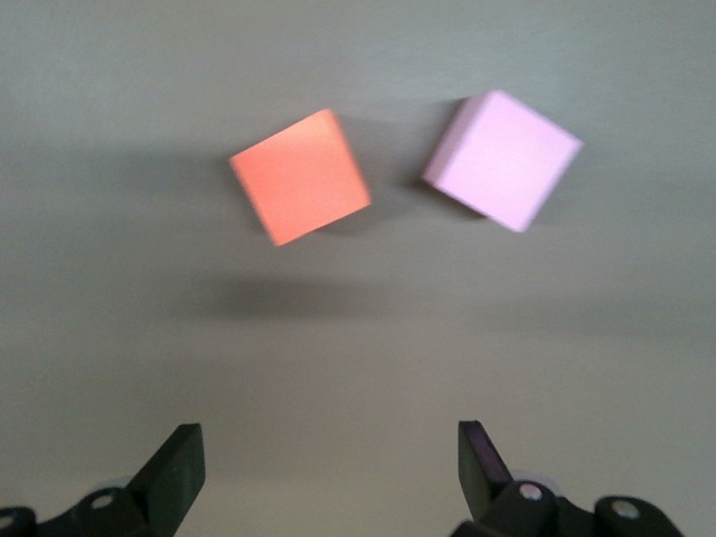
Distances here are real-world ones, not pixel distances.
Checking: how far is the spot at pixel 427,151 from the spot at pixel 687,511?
40.2 cm

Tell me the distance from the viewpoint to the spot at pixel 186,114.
29.4 cm

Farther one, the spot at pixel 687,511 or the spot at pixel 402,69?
The spot at pixel 687,511

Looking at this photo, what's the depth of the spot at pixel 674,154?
29.8 cm

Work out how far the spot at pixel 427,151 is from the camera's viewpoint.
29.9 cm

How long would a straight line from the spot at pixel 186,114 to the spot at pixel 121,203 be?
8.1 cm

